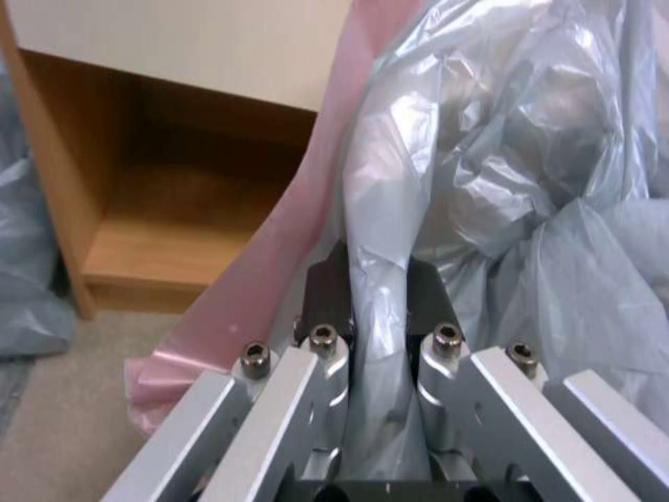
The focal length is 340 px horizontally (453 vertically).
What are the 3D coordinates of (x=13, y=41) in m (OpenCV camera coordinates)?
(-0.262, -0.128, 0.273)

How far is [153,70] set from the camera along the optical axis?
30.2 cm

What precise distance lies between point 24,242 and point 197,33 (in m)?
0.290

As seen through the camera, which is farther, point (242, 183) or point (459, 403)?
point (242, 183)

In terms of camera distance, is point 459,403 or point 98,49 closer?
point 459,403

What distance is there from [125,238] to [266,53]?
29.8cm

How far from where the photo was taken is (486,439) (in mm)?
79

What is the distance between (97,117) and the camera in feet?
1.407

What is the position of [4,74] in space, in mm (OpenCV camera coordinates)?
(-357, -144, 361)

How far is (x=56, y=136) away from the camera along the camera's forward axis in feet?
1.116

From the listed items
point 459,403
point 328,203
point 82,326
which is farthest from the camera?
point 82,326

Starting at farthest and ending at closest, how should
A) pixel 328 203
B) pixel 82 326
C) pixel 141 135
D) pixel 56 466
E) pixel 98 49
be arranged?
pixel 141 135
pixel 82 326
pixel 56 466
pixel 98 49
pixel 328 203

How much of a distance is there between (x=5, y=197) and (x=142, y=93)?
0.913 ft

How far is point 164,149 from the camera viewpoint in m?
0.581

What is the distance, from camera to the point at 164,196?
1.708 feet

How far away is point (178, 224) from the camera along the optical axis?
0.497 meters

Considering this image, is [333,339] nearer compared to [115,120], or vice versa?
[333,339]

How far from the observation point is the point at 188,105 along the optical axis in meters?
0.613

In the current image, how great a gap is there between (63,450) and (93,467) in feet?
0.124

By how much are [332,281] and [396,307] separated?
0.024 meters

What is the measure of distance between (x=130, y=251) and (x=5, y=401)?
0.581 feet

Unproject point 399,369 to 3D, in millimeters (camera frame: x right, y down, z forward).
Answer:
(18, 25, 98)

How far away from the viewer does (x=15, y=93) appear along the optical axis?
0.964 feet
